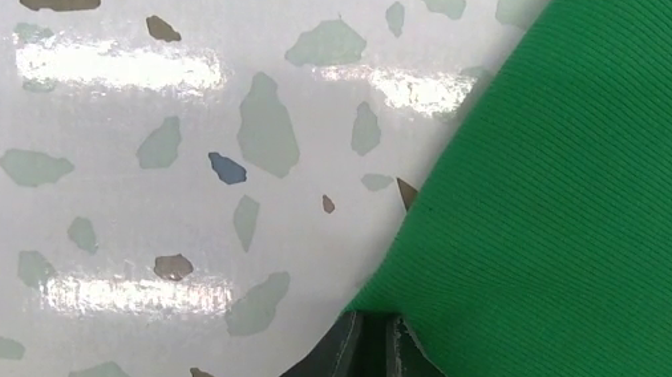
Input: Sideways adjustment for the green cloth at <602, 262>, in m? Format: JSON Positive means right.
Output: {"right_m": 0.062}
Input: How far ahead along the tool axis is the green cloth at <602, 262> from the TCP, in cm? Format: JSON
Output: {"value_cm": 0.8}
